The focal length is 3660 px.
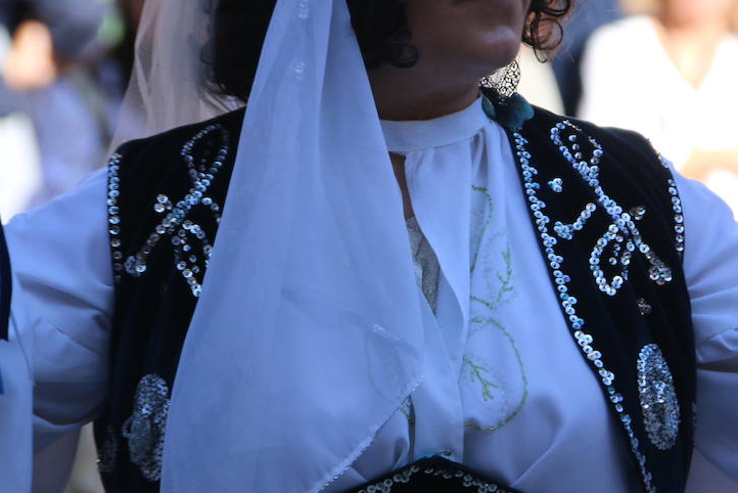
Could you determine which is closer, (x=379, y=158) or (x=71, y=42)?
(x=379, y=158)

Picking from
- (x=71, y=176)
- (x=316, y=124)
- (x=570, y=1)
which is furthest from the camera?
(x=71, y=176)

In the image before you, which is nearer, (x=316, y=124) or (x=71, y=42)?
(x=316, y=124)

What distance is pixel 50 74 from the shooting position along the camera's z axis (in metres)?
10.6

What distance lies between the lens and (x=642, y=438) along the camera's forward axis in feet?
14.2

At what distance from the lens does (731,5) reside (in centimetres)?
1228

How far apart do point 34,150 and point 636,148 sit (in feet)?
17.9

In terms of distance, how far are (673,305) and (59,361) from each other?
780 mm

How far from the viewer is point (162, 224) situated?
4.43m

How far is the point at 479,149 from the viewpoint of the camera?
477cm

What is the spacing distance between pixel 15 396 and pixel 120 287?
0.29 metres

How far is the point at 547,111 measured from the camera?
4926mm

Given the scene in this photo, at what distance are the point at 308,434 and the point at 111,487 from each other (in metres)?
0.36

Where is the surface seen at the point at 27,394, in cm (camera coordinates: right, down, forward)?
(-39, 17, 416)

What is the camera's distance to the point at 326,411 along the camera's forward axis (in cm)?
412

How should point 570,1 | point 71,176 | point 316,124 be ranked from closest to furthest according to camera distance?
point 316,124
point 570,1
point 71,176

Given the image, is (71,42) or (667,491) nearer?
(667,491)

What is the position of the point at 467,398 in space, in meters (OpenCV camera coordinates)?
(0.11, 0.18, 4.24)

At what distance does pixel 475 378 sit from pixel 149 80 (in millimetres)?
1012

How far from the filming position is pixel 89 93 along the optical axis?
10404 millimetres

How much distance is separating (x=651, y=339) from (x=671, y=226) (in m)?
0.22

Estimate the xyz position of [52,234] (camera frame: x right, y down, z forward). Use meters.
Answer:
(-0.38, -0.01, 4.41)

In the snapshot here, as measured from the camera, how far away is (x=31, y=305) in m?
4.29
